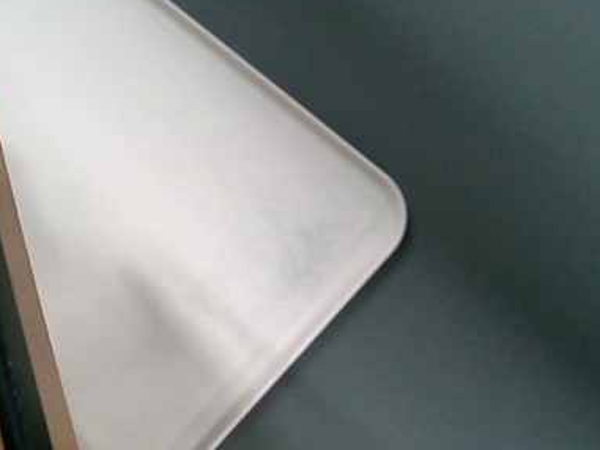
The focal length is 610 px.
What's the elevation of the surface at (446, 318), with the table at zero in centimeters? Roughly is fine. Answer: 0
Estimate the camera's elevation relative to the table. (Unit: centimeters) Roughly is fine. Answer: 40
